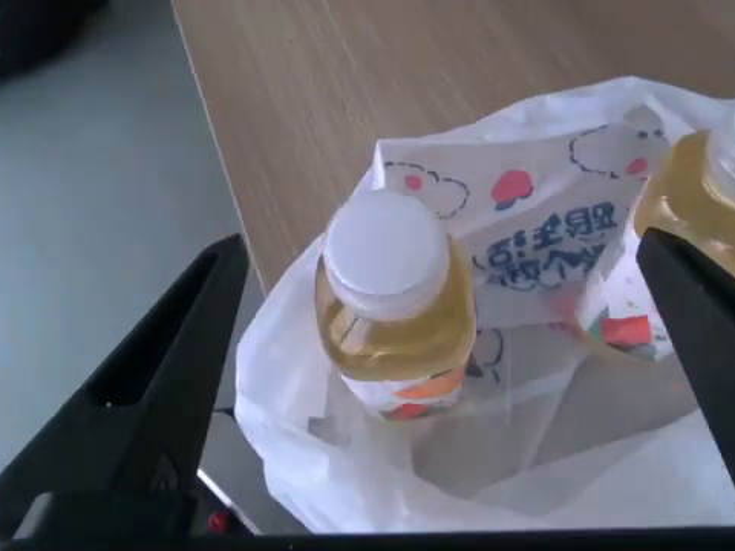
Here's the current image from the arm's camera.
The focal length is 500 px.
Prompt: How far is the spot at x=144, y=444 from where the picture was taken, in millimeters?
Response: About 74 millimeters.

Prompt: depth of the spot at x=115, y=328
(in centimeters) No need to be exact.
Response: Close to 107 centimeters.

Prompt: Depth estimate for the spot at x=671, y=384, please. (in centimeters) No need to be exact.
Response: Close to 29 centimeters.

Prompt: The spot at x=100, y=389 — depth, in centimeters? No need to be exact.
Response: I'd estimate 8 centimeters.

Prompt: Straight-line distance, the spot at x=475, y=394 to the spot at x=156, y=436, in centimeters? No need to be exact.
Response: That's roughly 26 centimeters.

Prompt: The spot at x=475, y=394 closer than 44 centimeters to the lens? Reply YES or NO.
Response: YES

